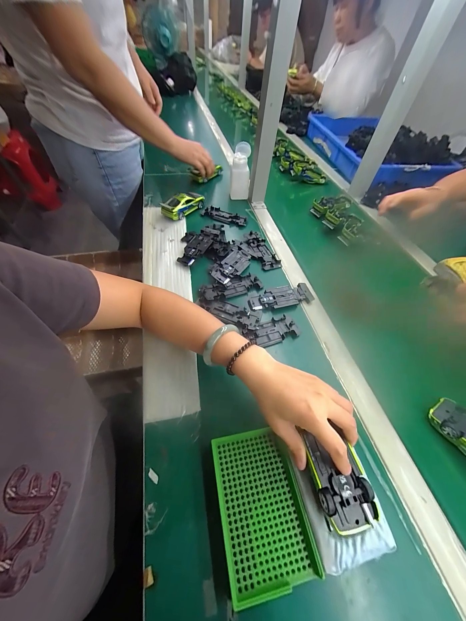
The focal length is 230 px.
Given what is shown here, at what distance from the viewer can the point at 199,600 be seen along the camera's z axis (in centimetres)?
22.1

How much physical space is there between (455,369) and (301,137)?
3.558ft

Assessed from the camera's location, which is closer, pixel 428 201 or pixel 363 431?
pixel 363 431

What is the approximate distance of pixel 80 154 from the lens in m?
0.625

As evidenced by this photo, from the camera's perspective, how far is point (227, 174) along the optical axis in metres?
1.043

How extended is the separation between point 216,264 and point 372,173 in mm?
566

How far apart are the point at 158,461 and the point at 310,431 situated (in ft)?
0.632

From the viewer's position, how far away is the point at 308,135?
102.0 cm

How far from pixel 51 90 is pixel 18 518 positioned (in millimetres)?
804

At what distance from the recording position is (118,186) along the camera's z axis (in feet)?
2.293

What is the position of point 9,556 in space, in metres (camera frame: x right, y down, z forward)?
(-0.149, 0.163, 0.151)

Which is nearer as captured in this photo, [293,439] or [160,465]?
[293,439]

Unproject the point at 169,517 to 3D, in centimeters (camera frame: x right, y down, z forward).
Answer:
(-7.2, 23.4, 25.6)

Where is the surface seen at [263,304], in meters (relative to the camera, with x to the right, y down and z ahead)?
(0.058, -0.012, 0.433)

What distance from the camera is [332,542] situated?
0.230 m

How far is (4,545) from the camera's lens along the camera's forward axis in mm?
152

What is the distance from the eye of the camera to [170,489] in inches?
10.65

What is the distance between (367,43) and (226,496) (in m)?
1.608

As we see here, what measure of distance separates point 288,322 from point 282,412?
193 millimetres

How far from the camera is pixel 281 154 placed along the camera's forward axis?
2.879ft

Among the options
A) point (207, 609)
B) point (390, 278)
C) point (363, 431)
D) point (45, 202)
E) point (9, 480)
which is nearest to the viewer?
point (9, 480)

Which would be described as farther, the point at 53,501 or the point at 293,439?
the point at 293,439

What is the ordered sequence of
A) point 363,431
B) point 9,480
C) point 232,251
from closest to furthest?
1. point 9,480
2. point 363,431
3. point 232,251
